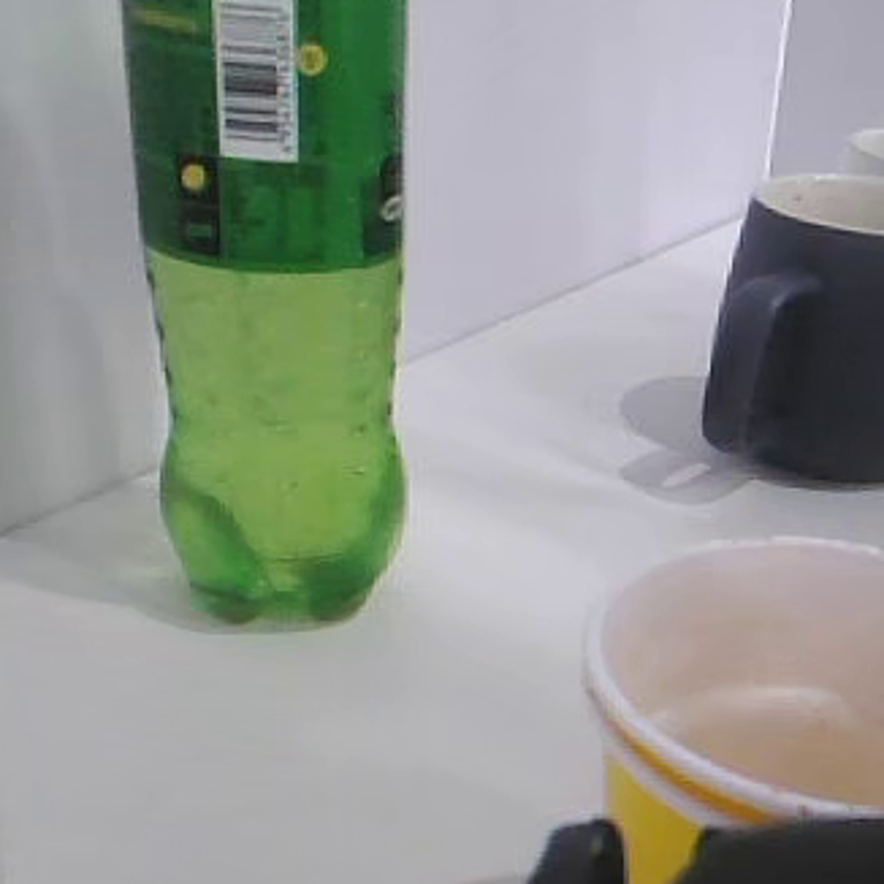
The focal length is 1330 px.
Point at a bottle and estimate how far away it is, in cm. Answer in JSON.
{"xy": [264, 61], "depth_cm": 26.8}
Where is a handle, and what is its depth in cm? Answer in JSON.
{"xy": [736, 405], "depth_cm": 39.8}
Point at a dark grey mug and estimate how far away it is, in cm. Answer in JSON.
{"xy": [860, 272], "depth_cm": 40.1}
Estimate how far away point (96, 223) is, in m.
0.368
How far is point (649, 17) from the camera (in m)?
0.594
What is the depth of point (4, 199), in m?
0.341
